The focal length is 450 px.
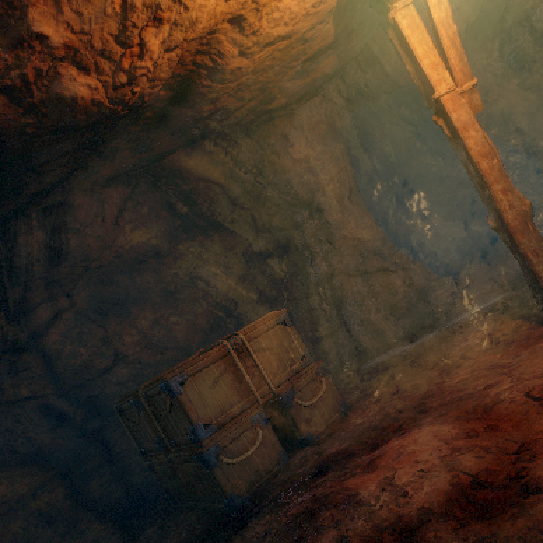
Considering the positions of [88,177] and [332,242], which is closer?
[88,177]

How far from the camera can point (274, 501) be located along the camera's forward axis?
165 inches

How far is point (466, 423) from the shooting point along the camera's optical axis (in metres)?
3.90

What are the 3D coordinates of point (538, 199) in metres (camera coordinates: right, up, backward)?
(9.80, 2.50, -17.33)

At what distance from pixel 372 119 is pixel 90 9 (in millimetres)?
10245

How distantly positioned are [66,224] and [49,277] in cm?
103

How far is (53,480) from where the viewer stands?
6000mm

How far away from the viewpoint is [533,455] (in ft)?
9.66

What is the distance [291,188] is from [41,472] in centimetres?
688

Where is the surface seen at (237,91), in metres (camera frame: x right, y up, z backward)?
(-0.51, 2.51, -6.83)

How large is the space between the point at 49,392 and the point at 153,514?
3.29m

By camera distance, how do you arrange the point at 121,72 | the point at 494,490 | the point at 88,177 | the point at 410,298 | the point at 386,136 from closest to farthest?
the point at 494,490 → the point at 121,72 → the point at 88,177 → the point at 410,298 → the point at 386,136

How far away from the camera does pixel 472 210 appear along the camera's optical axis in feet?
58.5

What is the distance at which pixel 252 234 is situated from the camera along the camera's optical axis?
32.9 feet

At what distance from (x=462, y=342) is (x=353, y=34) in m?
4.93

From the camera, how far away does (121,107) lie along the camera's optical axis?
16.5 feet

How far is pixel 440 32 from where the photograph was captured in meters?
5.00

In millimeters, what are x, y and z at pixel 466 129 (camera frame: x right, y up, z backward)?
(2128, 1505, -5237)

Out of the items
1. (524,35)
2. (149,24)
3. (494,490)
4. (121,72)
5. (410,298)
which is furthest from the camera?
(524,35)

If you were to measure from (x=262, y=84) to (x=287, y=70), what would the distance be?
428 mm

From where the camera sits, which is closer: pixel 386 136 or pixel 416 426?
pixel 416 426

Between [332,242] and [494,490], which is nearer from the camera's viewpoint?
[494,490]

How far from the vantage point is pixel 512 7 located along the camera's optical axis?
9.62 m
